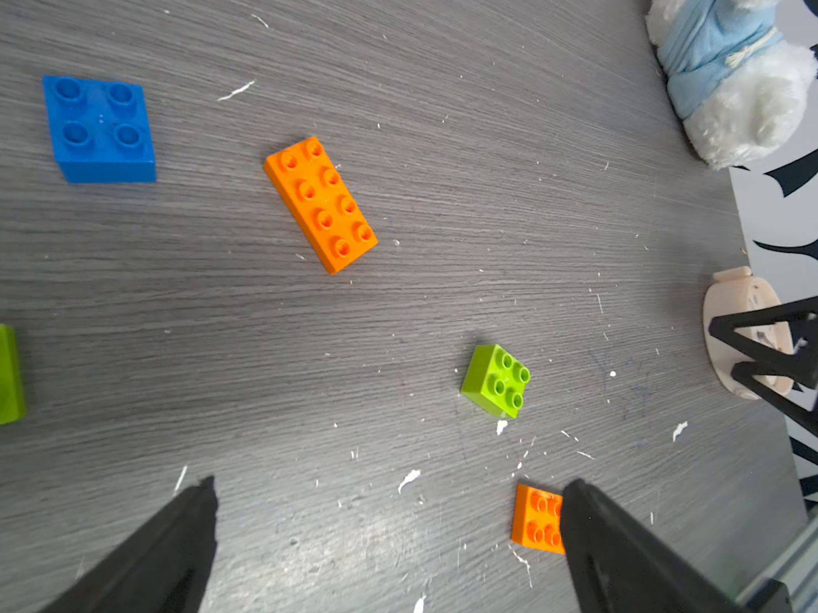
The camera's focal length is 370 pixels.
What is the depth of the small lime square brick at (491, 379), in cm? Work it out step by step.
Physical size ≈ 3.7 cm
Opposite edges: (467, 371), (523, 390)
Apparent size = √((523 - 467)² + (390 - 371)²) = 59 px
Depth = focal length × physical size / apparent size = 370 × 3.7 / 59 = 23.2 cm
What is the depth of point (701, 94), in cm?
44.3
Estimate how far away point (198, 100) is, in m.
0.183
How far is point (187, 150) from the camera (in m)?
0.176
